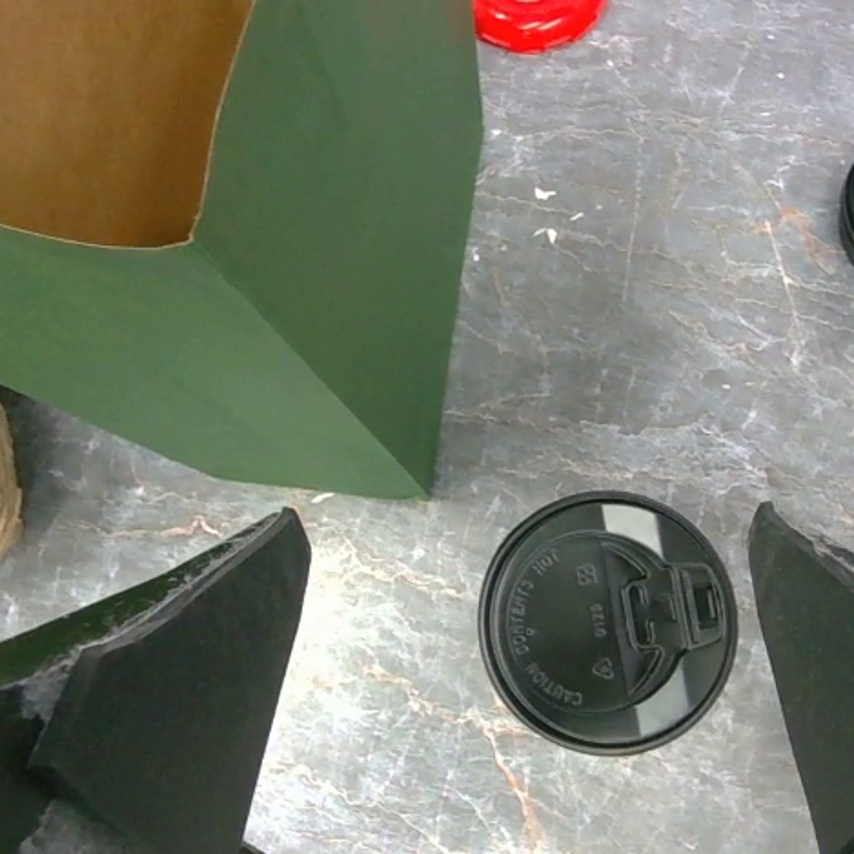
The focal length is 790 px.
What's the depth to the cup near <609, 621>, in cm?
26.3 cm

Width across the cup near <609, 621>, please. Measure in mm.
86 mm

